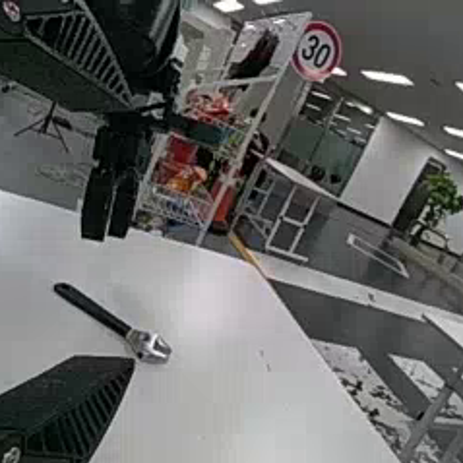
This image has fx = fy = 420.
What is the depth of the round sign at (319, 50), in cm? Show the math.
Actual span ≈ 43.0 cm
Edges: (307, 79), (330, 28)
Span in pixels = √((330 - 307)² + (79 - 28)²) = 56 px
Depth = focal length · actual span / span in pixels = 420 · 43.0 / 56 = 322.5 cm
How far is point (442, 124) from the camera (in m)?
6.632
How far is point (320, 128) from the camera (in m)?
6.175
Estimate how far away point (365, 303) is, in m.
3.870
